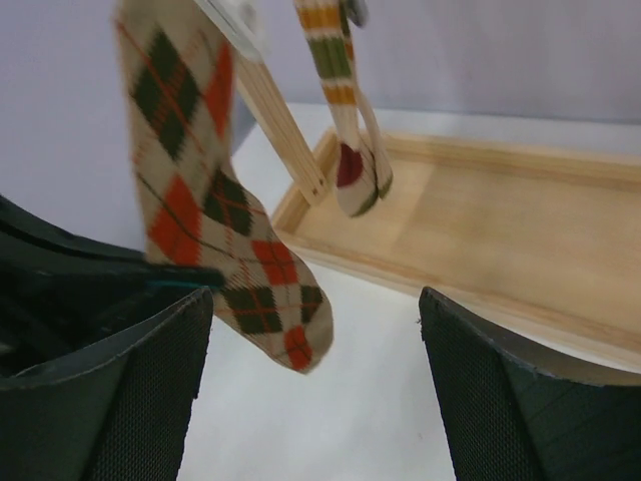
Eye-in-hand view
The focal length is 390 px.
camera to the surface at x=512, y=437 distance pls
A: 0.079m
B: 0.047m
A
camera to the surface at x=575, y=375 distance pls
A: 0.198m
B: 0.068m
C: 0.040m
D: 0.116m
B
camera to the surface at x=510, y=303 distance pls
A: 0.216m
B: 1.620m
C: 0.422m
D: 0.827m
C
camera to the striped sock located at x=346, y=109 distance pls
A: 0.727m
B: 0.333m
B
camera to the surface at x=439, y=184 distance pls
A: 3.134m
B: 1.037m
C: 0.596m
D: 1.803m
C
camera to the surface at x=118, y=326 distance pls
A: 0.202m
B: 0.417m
A
